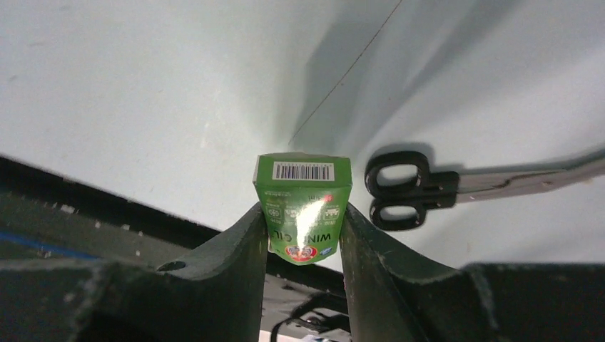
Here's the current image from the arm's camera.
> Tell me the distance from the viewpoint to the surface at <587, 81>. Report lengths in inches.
About 4.8 inches from the camera.
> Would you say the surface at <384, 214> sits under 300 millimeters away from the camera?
yep
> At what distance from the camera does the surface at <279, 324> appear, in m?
0.316 meters or so.
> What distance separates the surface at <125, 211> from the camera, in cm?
Approximately 20.7 centimeters.
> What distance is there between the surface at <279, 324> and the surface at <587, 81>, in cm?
I get 30.8 centimeters.
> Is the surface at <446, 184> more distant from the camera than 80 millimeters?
yep
